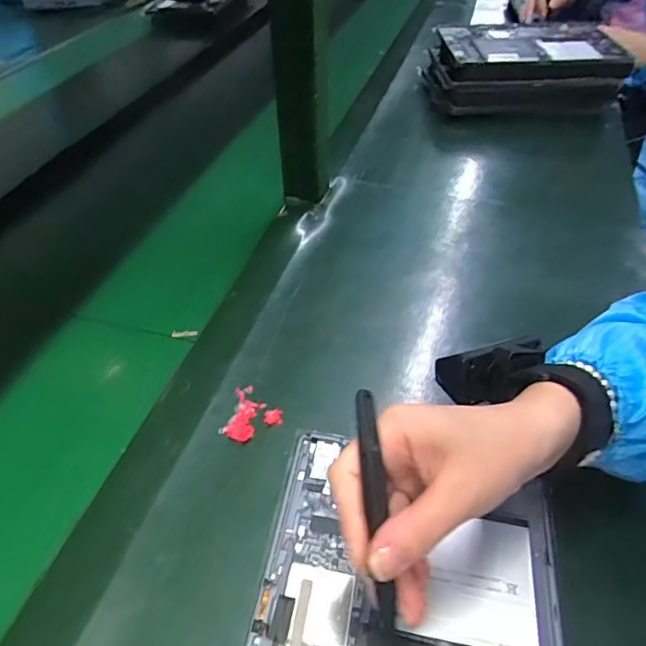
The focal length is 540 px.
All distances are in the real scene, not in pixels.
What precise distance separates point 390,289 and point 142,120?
751 millimetres

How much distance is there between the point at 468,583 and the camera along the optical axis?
319 mm

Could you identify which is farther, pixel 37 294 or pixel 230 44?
pixel 230 44

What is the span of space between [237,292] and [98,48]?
1015mm

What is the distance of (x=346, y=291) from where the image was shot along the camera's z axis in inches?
20.39

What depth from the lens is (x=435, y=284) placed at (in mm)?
525

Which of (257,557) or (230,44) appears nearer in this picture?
(257,557)

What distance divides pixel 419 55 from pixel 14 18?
1.136 metres

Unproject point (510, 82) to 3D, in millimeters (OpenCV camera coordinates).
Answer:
(265, -339, 763)

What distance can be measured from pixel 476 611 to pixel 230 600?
140 mm

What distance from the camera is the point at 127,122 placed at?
102.0 centimetres

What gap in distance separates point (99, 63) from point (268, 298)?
105.2cm

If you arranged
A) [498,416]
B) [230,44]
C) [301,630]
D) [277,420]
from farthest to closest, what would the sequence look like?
[230,44], [277,420], [301,630], [498,416]

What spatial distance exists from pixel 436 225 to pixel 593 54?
1.415 feet

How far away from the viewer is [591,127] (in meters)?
0.779

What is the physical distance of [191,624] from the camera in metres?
0.304

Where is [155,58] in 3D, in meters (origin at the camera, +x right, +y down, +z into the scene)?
(-0.388, -0.613, 1.250)

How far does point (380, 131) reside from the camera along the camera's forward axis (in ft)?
2.439

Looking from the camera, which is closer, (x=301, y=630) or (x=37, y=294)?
(x=301, y=630)

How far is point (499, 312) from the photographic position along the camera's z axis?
0.494 meters

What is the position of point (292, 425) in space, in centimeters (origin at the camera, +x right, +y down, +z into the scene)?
(-2.3, 7.7, 40.6)

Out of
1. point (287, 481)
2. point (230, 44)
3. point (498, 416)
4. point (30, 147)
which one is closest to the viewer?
point (498, 416)

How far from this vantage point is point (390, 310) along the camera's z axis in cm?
50.3
